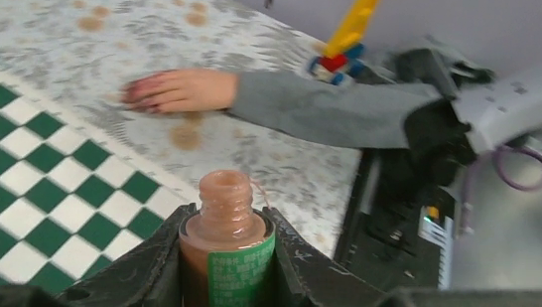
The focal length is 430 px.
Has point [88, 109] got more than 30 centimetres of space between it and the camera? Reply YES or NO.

YES

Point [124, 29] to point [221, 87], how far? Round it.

21 centimetres

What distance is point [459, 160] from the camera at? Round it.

52 centimetres

